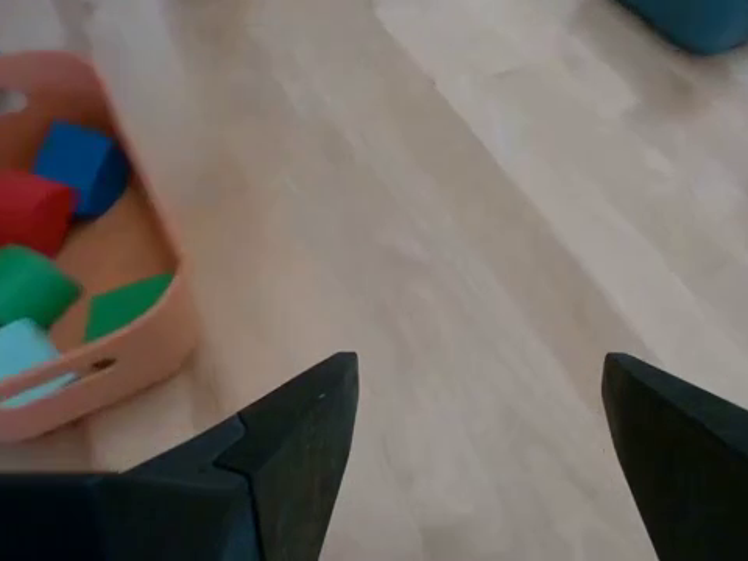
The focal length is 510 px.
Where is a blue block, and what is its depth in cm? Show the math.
Pixel: (81, 161)
Opposite edges: (63, 182), (111, 138)
Size in pixels = sqrt((111 - 63)^2 + (182 - 138)^2) = 65 px
Physical size ≈ 2.9 cm
Depth = focal length * physical size / size in pixels = 510 * 2.9 / 65 = 22.8 cm
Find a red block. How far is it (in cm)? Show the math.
Pixel: (19, 204)
Opposite edges: (15, 244), (25, 173)
Size in pixels = sqrt((25 - 15)^2 + (244 - 173)^2) = 72 px
Physical size ≈ 3.1 cm
Depth = focal length * physical size / size in pixels = 510 * 3.1 / 72 = 22.0 cm
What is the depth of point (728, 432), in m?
0.07
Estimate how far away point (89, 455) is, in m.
0.19
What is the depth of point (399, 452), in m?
0.21
